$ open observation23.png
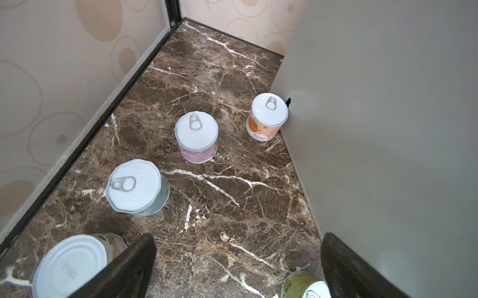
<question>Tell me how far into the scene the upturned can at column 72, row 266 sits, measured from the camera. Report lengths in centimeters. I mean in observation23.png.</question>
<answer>20.4cm</answer>
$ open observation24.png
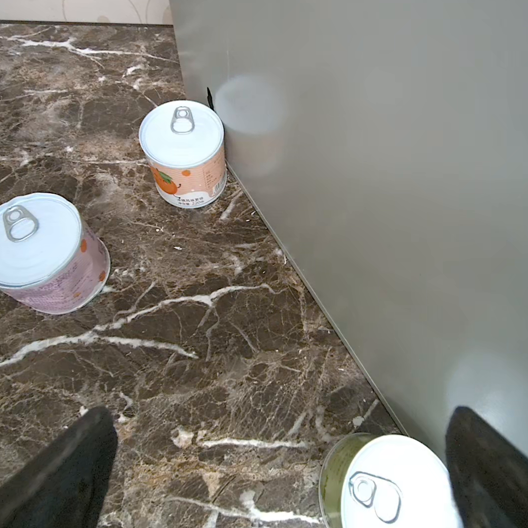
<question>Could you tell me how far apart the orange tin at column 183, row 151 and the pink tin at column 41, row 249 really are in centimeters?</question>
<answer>13.1cm</answer>
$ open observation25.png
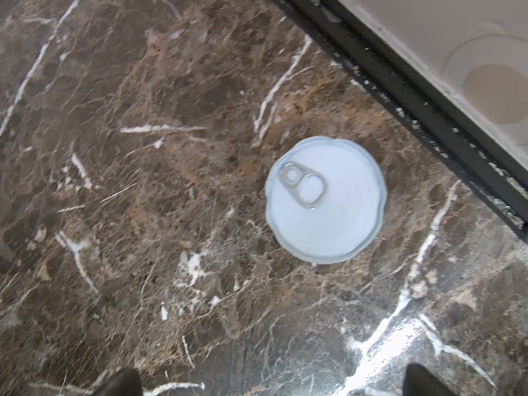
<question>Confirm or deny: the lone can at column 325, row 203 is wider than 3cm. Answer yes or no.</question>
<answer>Yes</answer>
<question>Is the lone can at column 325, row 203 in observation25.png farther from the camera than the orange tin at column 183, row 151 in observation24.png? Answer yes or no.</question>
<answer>No</answer>
